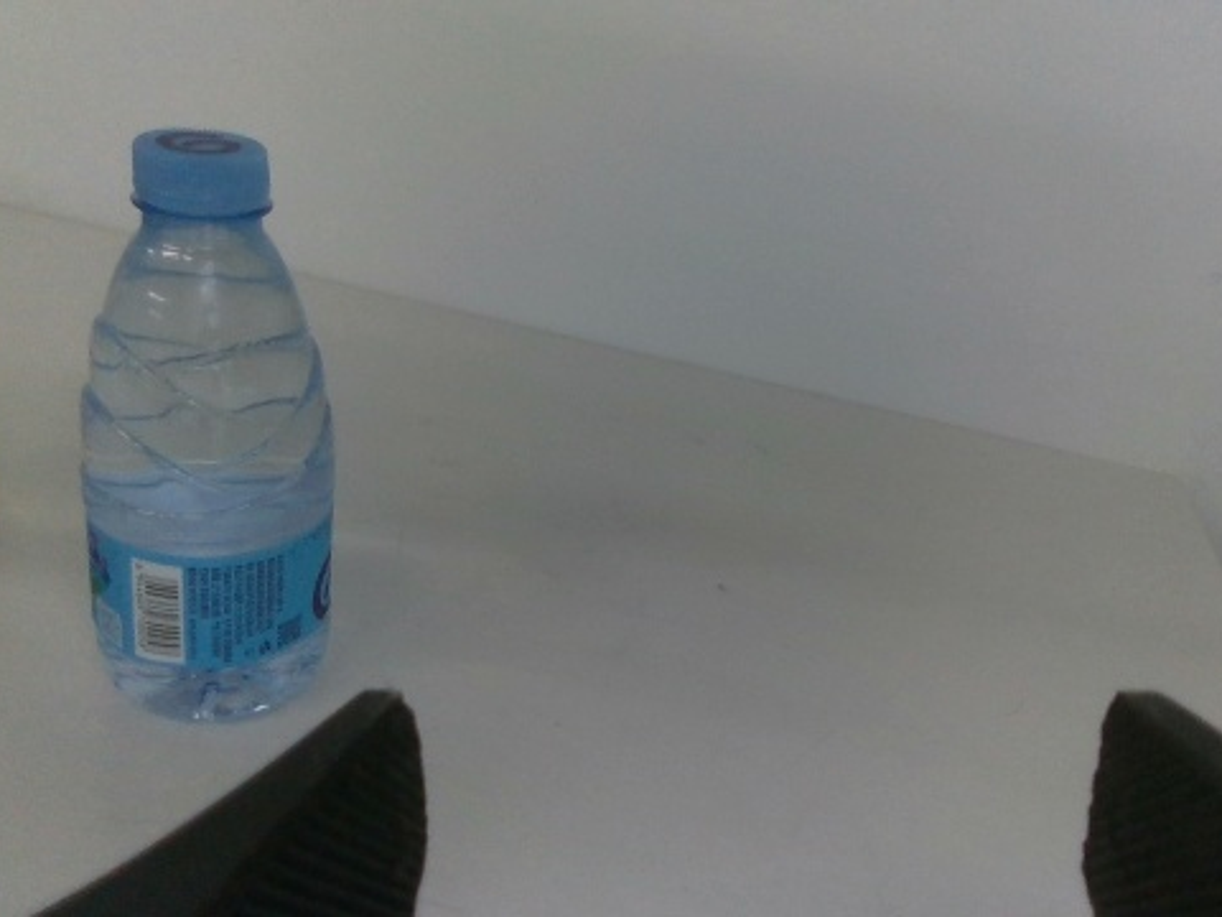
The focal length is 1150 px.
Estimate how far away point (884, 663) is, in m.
0.44
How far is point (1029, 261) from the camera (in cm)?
61.2
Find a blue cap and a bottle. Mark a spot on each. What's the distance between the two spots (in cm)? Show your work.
Blue cap: pixel (199, 166), depth ≈ 28.3 cm
Bottle: pixel (204, 393), depth ≈ 30.2 cm
Difference in the image plane ≈ 5.5 cm
Depth difference = 30.2 − 28.3 = 1.9 cm
Total distance = √(difference in the image plane² + depth difference²) = √(5.5² + 1.9²) = 5.8 cm
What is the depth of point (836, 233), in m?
0.62
